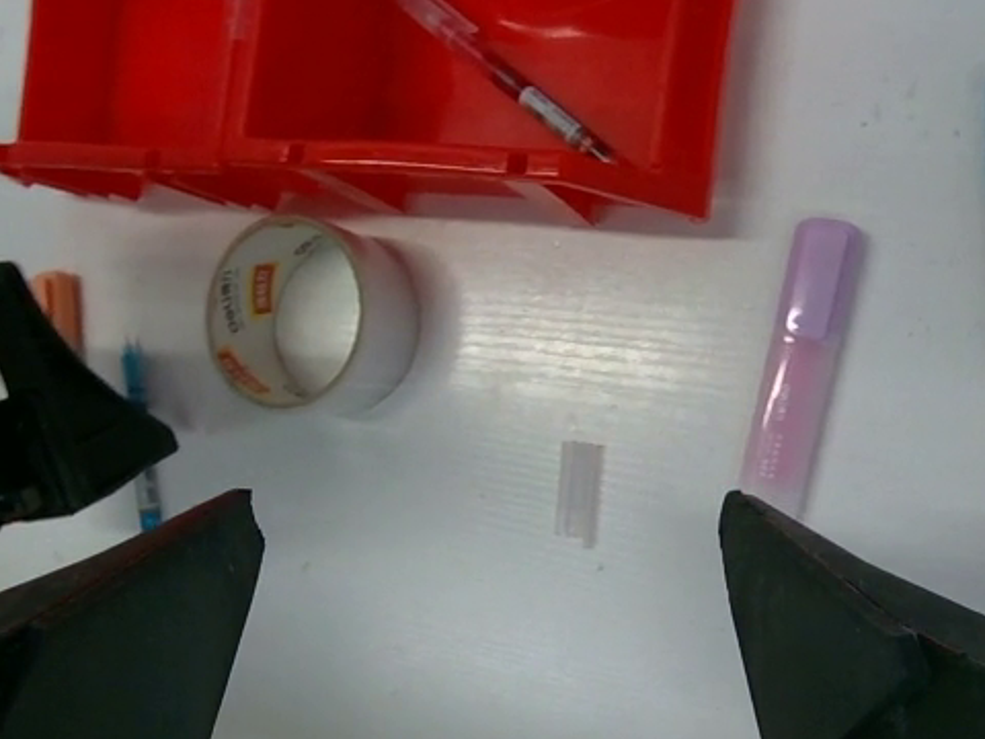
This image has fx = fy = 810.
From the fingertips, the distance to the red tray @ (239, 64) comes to 0.242 m.
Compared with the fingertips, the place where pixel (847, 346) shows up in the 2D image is higher.
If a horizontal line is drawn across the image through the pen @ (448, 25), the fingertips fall below it.
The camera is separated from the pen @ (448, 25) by 0.354 m.
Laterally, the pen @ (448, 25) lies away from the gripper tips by 0.027 m left.
